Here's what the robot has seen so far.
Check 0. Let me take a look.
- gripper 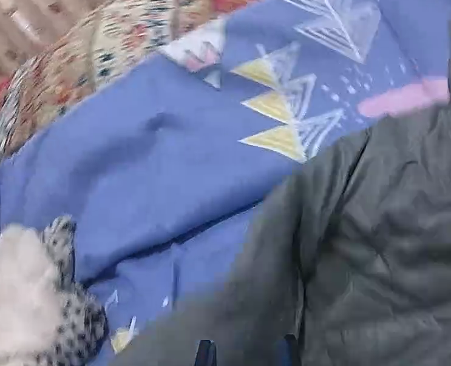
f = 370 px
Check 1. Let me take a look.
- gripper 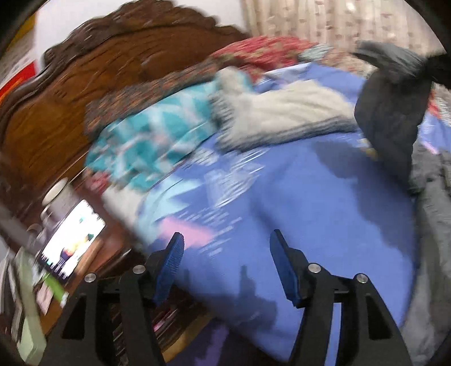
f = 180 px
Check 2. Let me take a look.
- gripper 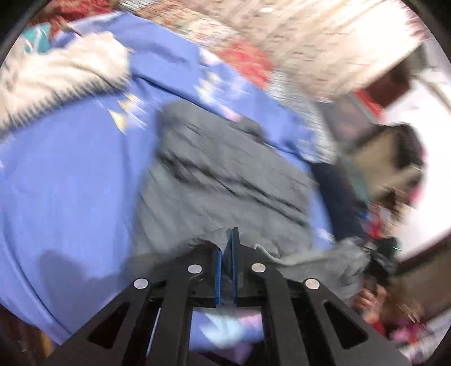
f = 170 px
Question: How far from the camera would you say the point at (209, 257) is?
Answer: 8.4 centimeters

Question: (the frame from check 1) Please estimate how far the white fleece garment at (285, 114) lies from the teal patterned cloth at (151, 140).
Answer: 32.9 centimeters

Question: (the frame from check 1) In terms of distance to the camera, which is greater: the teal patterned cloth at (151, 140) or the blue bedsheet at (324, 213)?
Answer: The teal patterned cloth

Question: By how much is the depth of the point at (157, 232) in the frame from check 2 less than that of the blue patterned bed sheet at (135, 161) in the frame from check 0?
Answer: 17.6 centimeters

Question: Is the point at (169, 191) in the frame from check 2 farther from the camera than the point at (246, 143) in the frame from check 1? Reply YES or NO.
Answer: NO

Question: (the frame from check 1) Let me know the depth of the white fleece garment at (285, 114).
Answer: 41.1 centimeters

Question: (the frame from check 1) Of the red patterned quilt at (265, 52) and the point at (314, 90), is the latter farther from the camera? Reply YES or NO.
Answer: NO

